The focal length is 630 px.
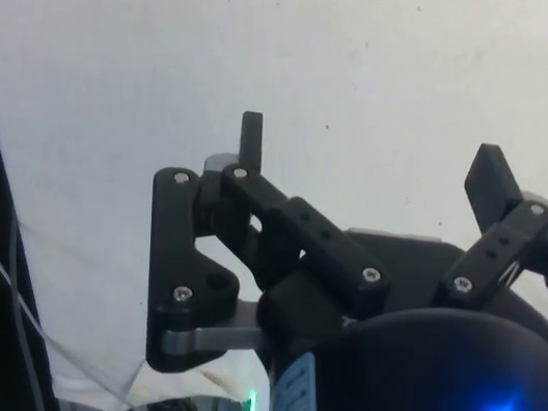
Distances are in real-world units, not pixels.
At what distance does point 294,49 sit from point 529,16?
0.182 m

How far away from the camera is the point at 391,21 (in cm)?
49.6

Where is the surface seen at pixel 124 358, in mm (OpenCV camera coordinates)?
(-196, 200, 823)

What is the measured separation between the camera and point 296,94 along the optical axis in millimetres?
546

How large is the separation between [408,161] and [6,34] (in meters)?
0.359

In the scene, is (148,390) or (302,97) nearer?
(302,97)

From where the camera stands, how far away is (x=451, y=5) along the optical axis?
485 mm

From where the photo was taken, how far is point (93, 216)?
0.658m

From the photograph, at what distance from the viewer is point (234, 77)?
1.768 ft

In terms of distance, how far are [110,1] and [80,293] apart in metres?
0.368

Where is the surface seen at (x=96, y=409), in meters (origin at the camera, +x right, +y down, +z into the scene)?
(-0.259, 0.297, 0.920)

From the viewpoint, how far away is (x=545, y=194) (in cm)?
59.9

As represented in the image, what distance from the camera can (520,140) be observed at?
0.562 m

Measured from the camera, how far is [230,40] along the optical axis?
1.697 ft

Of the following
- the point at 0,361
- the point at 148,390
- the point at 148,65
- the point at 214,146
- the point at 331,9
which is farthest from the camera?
the point at 0,361

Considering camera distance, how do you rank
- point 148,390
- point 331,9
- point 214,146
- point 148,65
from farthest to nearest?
point 148,390 > point 214,146 > point 148,65 > point 331,9

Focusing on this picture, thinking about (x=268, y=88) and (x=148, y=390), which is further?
(x=148, y=390)

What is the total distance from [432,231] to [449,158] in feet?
0.307

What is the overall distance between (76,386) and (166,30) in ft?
1.827

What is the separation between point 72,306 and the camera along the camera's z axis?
0.758m

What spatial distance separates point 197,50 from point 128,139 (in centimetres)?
11.8

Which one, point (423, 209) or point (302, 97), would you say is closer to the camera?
point (302, 97)

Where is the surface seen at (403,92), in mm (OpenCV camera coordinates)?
(109, -95, 537)
